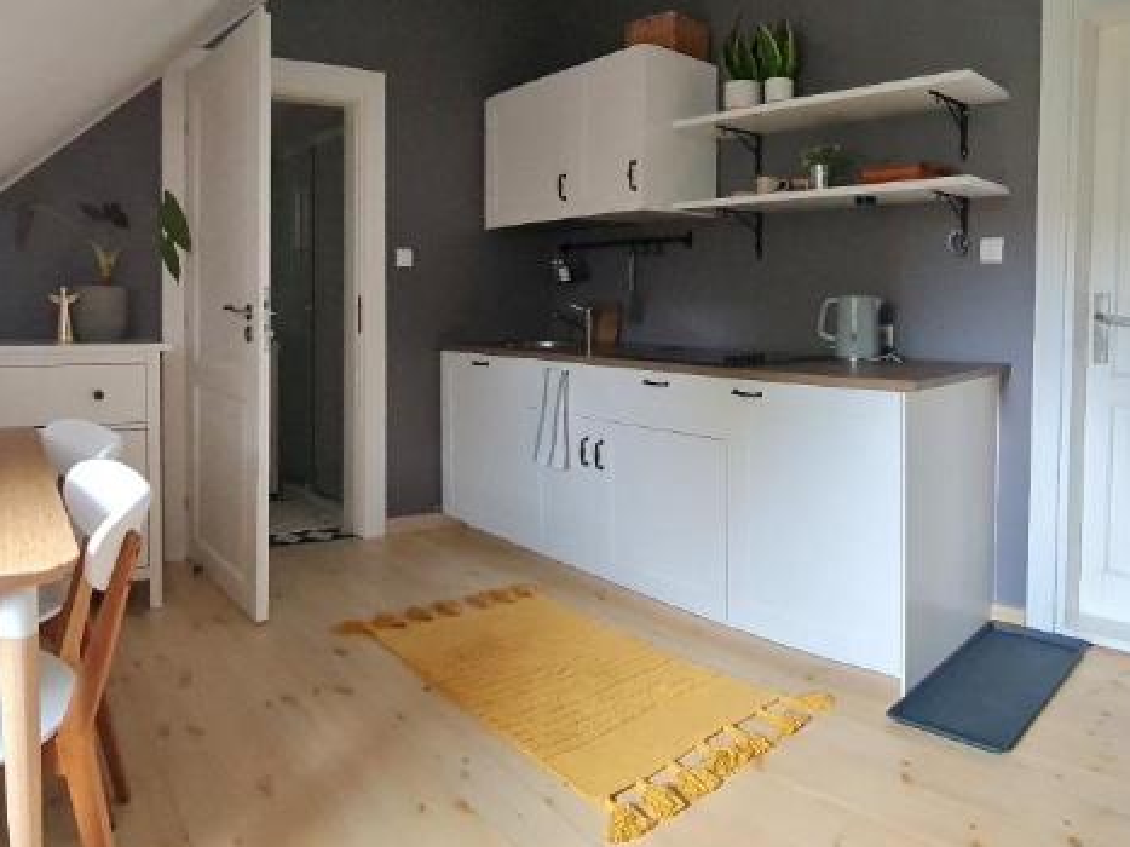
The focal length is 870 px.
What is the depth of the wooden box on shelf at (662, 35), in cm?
339.3
